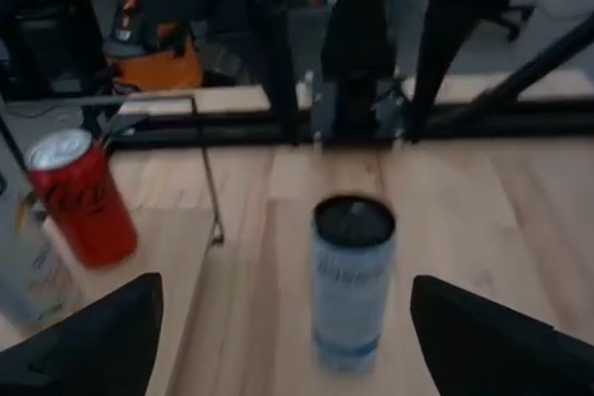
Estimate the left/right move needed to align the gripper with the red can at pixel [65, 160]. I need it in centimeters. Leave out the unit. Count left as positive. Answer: 16.7
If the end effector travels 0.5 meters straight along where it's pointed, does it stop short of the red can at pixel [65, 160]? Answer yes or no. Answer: No
